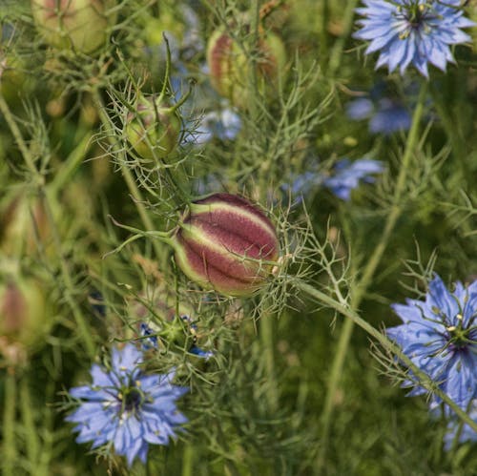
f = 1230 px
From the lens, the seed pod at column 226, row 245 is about 30.6 centimeters away.
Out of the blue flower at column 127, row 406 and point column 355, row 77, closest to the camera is the blue flower at column 127, row 406.
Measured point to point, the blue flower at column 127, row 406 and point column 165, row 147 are 10.0 centimeters apart.
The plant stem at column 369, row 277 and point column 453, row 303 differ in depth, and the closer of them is point column 453, row 303.
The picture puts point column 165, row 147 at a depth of 30.0 centimeters.
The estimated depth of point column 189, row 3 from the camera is 45.8 centimeters.
